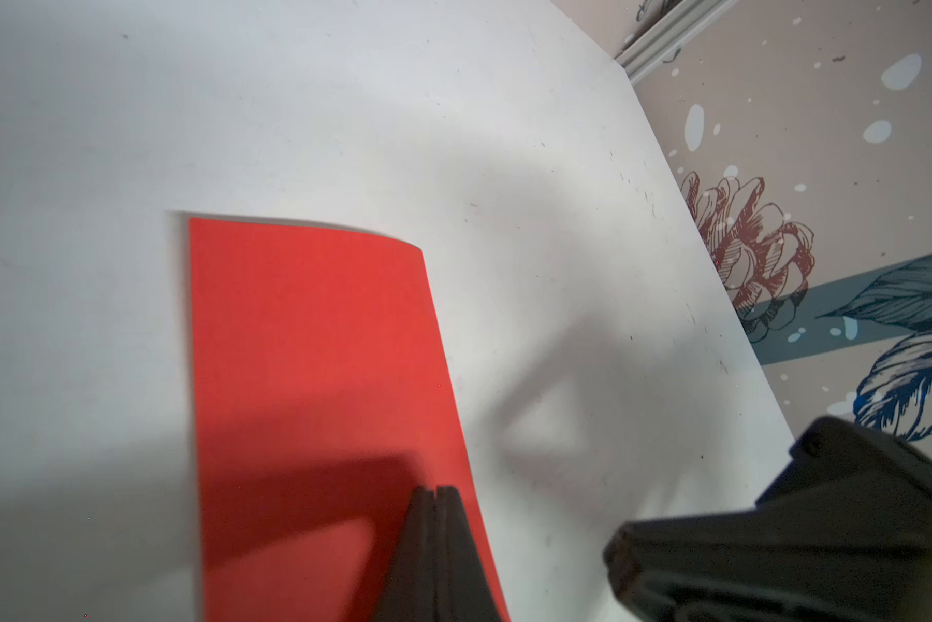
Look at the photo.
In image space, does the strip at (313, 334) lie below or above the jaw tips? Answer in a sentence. In the picture, the strip at (313, 334) is above the jaw tips.
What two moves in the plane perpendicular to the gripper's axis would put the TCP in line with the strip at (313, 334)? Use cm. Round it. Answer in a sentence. In the end effector's frame, pointing the fingers straight at the strip at (313, 334) calls for a shift of 4 cm left and 4 cm up.
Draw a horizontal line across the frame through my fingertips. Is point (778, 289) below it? No.
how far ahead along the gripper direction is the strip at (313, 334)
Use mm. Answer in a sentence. In the gripper's forward direction, the gap from the tips to the strip at (313, 334) measures 21 mm.
